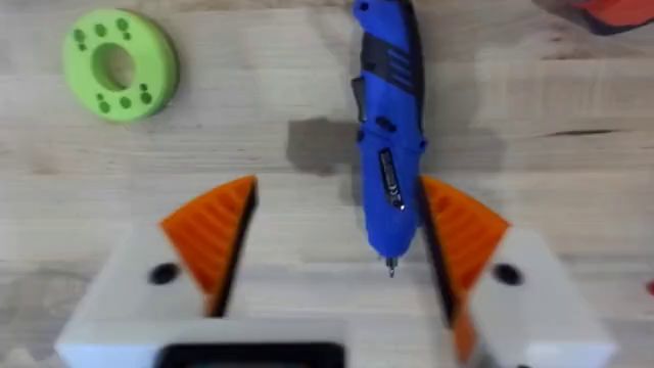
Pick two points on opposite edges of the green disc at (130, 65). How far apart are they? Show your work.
Physical size ≈ 9.1 cm
Opposite edges: (64, 65), (177, 65)
Size in the image = 177 - 64 = 113 px
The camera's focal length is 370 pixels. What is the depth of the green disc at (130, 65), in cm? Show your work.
Distance from the camera = focal length * physical size / size in the image = 370 * 9.1 / 113 = 29.8 cm
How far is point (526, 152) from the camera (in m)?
0.319
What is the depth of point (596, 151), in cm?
31.4
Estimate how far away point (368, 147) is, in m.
0.289
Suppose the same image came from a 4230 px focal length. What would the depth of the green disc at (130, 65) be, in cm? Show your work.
Distance from the camera = focal length * physical size / size in the image = 4230 * 9.1 / 113 = 340.6 cm
